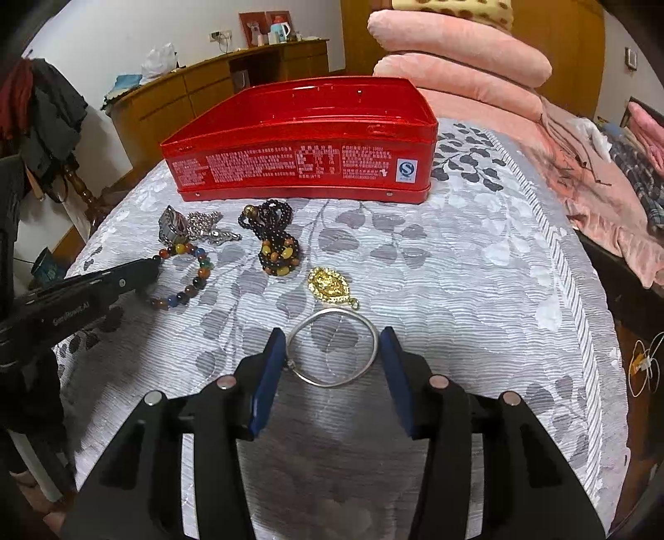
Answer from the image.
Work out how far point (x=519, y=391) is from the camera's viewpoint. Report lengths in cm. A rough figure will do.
10 cm
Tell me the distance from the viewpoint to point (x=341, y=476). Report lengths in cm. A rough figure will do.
9 cm
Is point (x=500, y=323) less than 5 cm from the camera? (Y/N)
N
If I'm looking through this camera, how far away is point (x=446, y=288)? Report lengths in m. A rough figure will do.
0.14 m
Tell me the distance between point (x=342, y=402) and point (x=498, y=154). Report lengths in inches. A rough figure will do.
13 in
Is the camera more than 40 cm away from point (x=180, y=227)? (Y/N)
N
